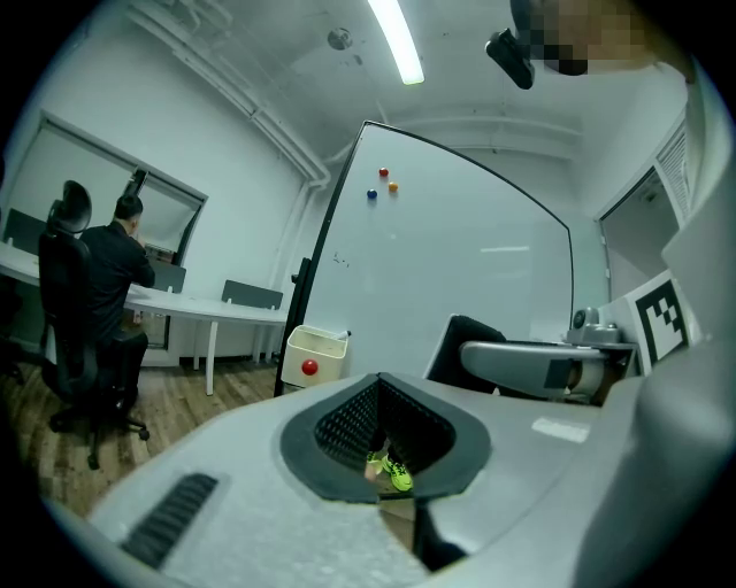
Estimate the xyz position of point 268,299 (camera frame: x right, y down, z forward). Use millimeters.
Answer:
(-1357, 98, 2096)

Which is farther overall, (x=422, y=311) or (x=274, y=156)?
(x=274, y=156)

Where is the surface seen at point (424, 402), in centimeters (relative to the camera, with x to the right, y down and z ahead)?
(2.5, 5.2, 7.2)

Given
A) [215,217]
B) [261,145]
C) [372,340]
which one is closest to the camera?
[372,340]

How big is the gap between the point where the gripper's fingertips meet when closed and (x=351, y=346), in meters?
0.331

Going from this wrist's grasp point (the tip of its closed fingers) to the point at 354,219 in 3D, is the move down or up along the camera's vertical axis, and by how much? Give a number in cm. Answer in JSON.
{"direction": "up", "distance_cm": 25.1}

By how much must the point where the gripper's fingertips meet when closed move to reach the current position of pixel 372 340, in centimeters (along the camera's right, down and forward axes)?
(-0.6, 7.1, 32.2)

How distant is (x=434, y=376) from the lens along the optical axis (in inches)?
5.22

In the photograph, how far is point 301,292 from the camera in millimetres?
417

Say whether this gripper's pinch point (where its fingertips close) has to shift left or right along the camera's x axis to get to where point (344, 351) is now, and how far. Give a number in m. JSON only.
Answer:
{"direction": "left", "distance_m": 0.064}

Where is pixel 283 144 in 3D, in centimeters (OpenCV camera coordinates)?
(-107.5, -181.3, 160.6)

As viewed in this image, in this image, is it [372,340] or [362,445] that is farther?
[372,340]

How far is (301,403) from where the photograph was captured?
71 millimetres

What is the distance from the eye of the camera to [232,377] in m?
1.478

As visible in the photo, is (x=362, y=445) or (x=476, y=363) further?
(x=476, y=363)

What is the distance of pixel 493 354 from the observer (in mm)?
100

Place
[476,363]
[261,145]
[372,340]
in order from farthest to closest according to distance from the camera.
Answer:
[261,145]
[372,340]
[476,363]

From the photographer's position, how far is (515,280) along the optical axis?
19.86 inches

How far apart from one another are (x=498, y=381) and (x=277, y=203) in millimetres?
2673

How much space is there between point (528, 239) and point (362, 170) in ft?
2.196

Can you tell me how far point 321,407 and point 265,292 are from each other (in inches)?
94.01

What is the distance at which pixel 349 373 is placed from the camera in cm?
41.8

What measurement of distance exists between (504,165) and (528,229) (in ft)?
7.911

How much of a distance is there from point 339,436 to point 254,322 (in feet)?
5.769

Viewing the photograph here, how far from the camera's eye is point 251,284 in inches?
76.63

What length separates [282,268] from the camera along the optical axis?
2286mm

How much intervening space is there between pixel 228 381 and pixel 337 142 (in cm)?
338.7
